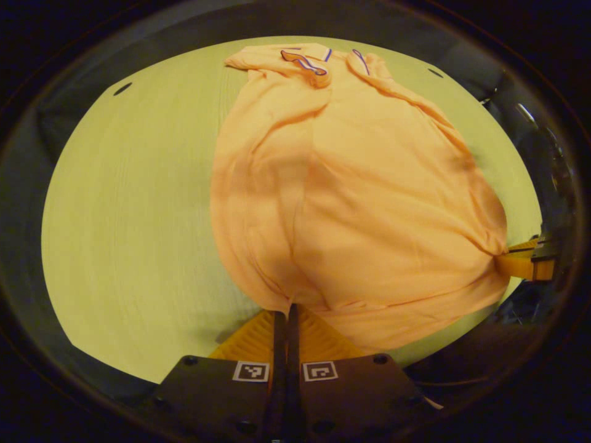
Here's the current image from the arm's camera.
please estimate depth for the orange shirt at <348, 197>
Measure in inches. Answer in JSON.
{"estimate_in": 6.1}

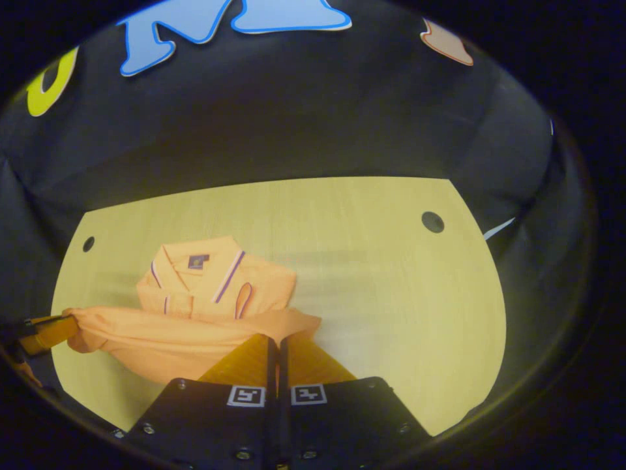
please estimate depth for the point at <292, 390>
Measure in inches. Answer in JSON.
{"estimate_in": 2.4}

